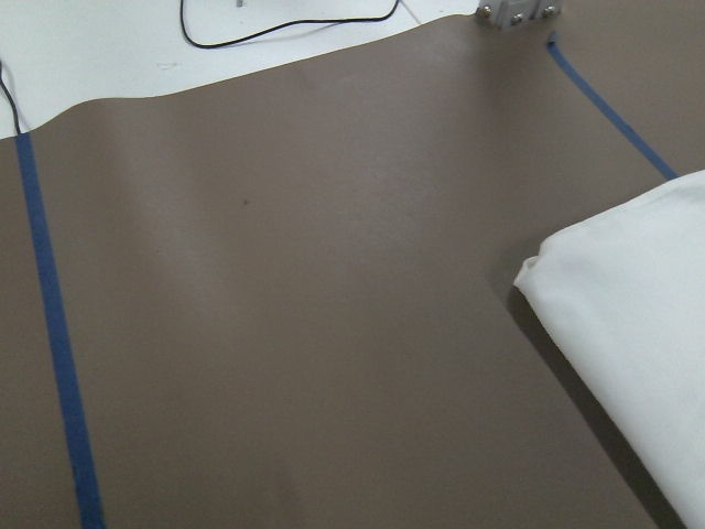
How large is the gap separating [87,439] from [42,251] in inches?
4.71

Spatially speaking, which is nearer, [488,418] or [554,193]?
[488,418]

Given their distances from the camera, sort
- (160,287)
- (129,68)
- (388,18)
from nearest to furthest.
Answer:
(160,287) → (129,68) → (388,18)

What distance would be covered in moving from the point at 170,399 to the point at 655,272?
290mm

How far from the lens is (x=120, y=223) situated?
314 mm

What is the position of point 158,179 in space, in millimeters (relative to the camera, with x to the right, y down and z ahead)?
(-127, -57, 333)

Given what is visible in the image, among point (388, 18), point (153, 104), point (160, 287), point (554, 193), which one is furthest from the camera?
point (388, 18)

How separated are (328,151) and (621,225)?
0.649ft

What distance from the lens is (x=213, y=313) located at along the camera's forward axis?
11.25 inches

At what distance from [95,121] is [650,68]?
0.43 m

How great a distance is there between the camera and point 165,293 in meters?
0.29

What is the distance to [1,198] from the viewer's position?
0.32m

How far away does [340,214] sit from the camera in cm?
32.5

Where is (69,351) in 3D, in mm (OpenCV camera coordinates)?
(-150, 44, 271)

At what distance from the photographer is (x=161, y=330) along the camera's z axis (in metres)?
0.28

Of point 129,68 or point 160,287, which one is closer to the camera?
point 160,287

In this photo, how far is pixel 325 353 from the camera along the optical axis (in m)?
0.28

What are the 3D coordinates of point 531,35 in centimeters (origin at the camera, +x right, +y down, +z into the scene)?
(14.9, -19.3, 42.7)

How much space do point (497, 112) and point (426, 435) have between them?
0.24m

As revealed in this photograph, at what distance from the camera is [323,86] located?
1.265 ft

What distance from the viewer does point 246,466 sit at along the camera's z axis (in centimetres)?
24.5

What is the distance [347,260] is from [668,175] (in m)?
0.23

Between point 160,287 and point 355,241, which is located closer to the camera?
point 160,287
